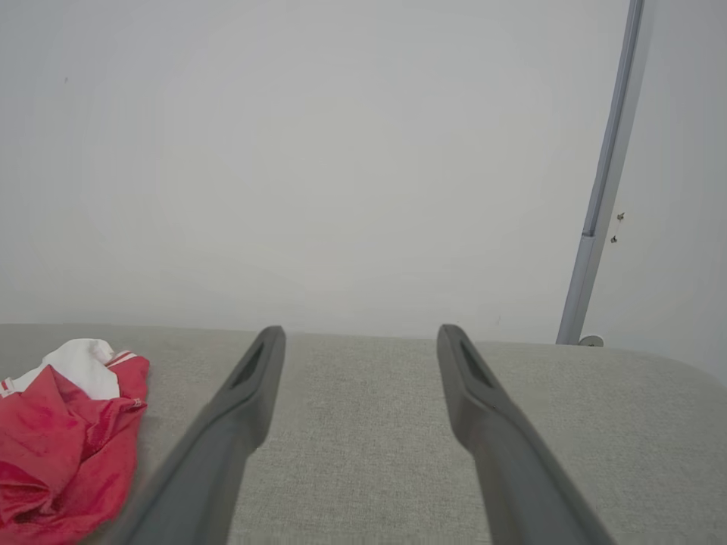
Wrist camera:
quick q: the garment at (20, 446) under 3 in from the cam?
no
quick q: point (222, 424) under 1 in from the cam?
no
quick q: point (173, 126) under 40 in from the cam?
yes
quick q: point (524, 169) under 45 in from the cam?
yes
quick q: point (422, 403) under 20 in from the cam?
yes
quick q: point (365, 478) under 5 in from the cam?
no
